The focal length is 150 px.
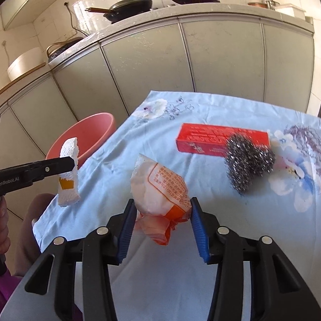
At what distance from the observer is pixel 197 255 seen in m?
0.129

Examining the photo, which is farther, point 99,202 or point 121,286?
point 99,202

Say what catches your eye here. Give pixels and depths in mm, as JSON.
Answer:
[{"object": "red box", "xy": [214, 141], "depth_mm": 198}, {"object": "steel wool scrubber", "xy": [246, 163], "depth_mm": 147}, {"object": "blue tablecloth", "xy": [260, 233], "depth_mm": 123}]

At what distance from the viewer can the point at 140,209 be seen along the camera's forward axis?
11.4 cm

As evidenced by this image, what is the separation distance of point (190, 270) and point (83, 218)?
16.0cm

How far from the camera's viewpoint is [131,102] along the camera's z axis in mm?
801

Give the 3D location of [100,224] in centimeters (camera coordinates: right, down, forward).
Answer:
(-8.0, 8.5, 17.8)

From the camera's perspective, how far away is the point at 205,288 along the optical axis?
0.102 metres

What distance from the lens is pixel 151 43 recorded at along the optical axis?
0.548 metres

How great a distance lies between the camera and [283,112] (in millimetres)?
217

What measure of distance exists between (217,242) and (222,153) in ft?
0.499

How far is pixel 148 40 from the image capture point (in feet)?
1.764

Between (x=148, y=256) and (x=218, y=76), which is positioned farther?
(x=218, y=76)

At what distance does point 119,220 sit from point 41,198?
353 mm

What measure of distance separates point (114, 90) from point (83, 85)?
19.8 centimetres

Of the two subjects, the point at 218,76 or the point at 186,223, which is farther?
the point at 218,76

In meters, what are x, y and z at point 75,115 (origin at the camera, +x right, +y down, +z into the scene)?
(-0.576, -0.306, 0.885)

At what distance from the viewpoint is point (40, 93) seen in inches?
23.27
